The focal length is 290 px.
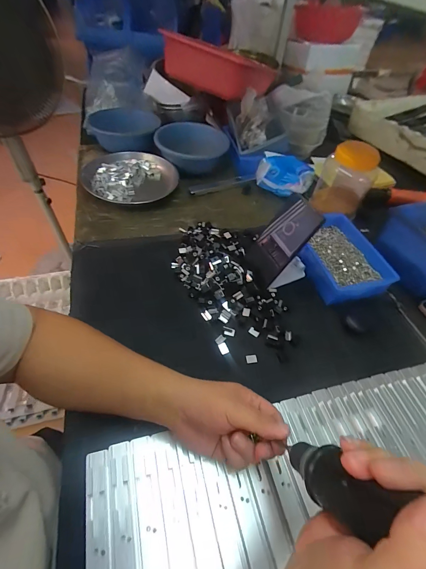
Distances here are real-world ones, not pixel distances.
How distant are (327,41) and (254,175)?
36.97 inches

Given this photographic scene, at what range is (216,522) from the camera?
1.031 ft

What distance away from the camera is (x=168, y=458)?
0.351 m

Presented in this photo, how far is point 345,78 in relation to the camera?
1.229 m

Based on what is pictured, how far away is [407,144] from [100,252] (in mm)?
933

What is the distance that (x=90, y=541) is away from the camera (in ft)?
0.974

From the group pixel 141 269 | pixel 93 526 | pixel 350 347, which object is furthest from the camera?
pixel 141 269

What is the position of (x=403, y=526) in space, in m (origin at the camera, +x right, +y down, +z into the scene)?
(0.083, 0.106, 0.127)

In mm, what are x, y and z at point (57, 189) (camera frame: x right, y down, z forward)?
(-649, -395, 1215)

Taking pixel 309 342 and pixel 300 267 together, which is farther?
pixel 300 267

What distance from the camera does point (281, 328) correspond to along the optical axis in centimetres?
48.8

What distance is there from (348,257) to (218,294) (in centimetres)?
28.8

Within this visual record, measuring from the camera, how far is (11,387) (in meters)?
0.896

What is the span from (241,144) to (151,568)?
32.64 inches

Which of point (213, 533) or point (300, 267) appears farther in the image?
point (300, 267)

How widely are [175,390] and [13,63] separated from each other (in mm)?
925

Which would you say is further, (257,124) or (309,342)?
(257,124)

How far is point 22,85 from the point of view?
0.802 m

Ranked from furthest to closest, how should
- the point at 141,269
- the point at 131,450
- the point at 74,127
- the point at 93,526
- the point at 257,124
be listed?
the point at 74,127 > the point at 257,124 > the point at 141,269 > the point at 131,450 > the point at 93,526

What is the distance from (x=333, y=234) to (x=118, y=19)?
106.1 cm

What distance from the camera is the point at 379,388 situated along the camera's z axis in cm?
43.7

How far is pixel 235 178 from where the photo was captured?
785 millimetres

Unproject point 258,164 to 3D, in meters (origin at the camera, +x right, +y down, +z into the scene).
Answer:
(0.122, -0.322, 0.779)
